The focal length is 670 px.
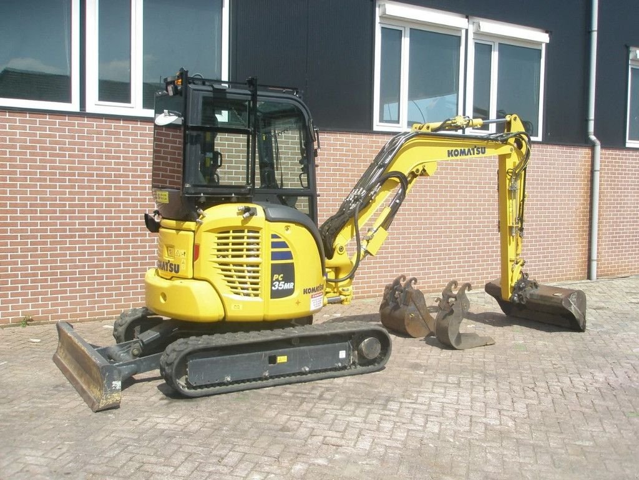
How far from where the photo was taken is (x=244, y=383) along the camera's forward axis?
232 inches

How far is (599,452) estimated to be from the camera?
4797 mm

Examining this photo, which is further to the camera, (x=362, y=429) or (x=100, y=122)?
(x=100, y=122)

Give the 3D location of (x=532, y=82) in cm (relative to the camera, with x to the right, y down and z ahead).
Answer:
(383, -283, 1211)

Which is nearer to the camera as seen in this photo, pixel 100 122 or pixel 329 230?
pixel 329 230

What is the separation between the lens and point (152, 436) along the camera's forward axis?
16.0 ft

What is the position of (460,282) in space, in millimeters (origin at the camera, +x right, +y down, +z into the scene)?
(2371, 717, 11312)

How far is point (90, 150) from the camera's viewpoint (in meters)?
8.34

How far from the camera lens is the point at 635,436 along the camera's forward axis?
5109mm

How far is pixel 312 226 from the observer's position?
627 cm

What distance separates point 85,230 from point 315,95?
147 inches

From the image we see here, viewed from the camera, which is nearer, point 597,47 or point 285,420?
point 285,420

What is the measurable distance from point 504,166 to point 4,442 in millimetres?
6086

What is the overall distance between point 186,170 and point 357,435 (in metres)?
2.63

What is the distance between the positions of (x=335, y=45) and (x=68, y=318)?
17.4 feet

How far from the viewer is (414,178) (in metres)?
7.66

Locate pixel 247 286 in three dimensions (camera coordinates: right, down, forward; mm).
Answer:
(-630, 406, 5891)

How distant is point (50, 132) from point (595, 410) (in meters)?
6.63

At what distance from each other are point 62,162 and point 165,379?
386cm

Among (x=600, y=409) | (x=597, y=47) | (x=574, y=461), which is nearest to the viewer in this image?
(x=574, y=461)

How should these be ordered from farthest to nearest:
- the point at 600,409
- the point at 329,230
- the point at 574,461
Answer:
the point at 329,230 > the point at 600,409 > the point at 574,461

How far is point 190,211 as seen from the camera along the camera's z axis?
229 inches

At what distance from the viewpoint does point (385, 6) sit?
10148mm
